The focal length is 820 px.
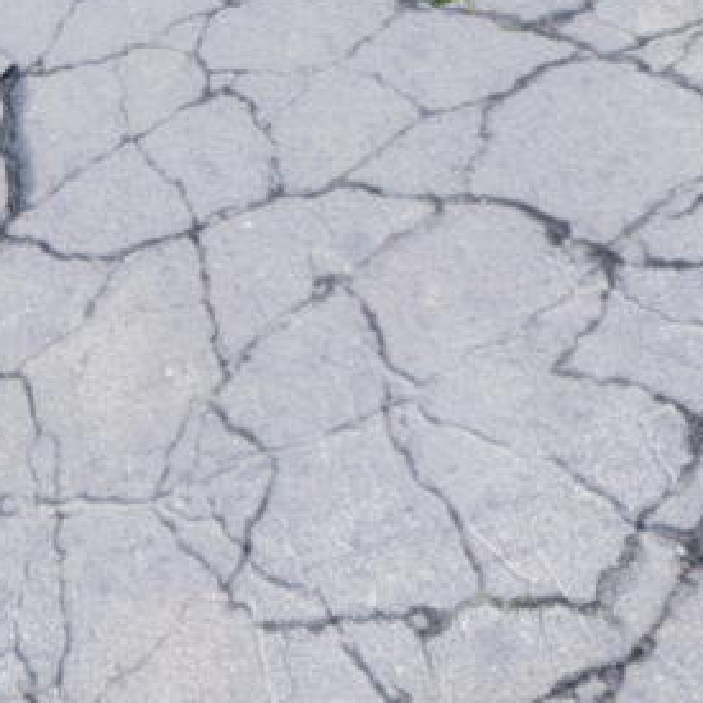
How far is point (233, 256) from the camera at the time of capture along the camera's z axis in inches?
107

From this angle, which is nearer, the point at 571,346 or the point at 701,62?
the point at 571,346

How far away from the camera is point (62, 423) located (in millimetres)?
2636

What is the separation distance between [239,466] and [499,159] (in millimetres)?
1261

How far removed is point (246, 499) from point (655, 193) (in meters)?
1.50

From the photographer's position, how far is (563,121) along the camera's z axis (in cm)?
265

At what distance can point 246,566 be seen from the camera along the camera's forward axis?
2354 millimetres

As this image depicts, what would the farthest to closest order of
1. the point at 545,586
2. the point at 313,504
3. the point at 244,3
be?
the point at 244,3
the point at 313,504
the point at 545,586

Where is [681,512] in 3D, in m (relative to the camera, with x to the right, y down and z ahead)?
(0.78, 0.36, 2.18)

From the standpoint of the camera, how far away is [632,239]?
2.45m

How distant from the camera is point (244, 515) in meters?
2.41

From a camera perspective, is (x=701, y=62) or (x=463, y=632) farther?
(x=701, y=62)

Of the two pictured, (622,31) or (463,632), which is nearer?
(463,632)

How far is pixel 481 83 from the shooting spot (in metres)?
2.77

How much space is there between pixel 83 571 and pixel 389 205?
1.44 meters

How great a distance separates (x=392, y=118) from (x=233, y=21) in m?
0.90

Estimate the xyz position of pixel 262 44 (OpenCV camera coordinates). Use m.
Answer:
(-0.35, -1.22, 3.07)

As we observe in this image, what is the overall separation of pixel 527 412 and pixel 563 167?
0.80 m

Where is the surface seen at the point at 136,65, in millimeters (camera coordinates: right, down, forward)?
(-894, -1193, 3180)

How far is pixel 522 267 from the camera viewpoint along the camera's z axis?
2494 mm

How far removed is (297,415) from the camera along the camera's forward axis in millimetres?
2479

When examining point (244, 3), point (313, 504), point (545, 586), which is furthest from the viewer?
point (244, 3)

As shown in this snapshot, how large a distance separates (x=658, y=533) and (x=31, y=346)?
1.97m
